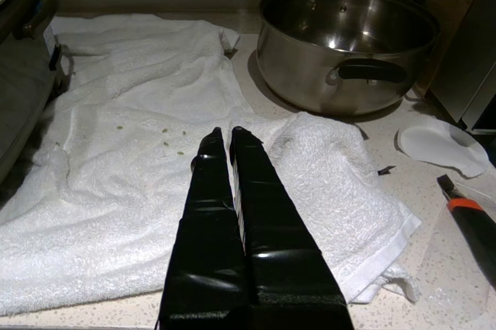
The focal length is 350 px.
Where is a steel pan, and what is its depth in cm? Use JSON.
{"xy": [343, 40], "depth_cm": 58.6}
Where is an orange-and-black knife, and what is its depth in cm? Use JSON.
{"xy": [494, 245], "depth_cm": 33.8}
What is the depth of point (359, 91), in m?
0.448
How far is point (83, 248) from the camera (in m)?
0.331
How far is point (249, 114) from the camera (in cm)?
48.4
